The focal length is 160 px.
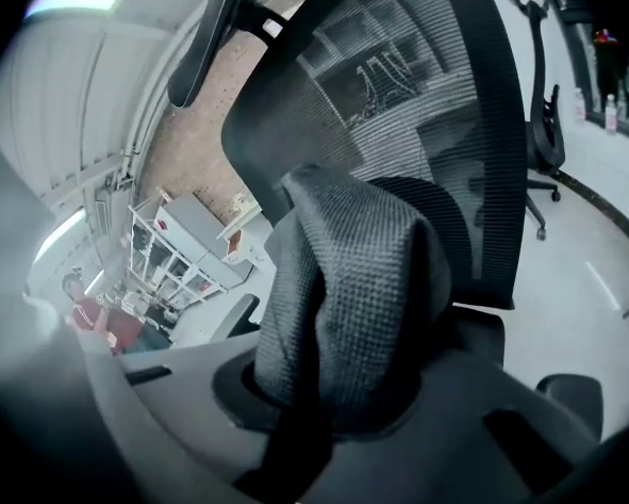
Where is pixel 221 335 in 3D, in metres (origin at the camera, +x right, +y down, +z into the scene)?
(-0.233, 0.211, 0.352)

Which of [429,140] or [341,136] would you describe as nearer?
[429,140]

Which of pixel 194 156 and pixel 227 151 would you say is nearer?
pixel 227 151

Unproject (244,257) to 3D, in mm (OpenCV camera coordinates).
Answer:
(-741, 61, 1620)

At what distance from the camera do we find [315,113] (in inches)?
7.00

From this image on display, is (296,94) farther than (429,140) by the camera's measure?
Yes

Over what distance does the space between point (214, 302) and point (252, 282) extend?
1115 millimetres

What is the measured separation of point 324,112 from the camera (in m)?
0.17

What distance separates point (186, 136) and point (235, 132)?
2.10 m

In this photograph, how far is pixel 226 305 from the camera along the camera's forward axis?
7.069 ft

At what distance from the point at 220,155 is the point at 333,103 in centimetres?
203.5

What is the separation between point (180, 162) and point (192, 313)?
3.07m

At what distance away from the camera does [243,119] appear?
250 mm

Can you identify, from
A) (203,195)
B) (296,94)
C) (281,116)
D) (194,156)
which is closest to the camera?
(296,94)

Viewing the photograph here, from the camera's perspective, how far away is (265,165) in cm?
29.2

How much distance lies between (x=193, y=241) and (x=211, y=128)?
1367 millimetres

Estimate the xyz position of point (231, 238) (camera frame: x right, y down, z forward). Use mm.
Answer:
(-962, -152, 1740)

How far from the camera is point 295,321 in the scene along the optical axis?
86 millimetres

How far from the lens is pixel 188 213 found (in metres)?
1.75

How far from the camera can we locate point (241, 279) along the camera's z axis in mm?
2189

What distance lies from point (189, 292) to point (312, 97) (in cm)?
359.3

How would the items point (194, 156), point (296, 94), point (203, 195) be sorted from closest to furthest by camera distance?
point (296, 94)
point (194, 156)
point (203, 195)

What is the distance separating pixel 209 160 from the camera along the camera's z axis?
159.7 cm
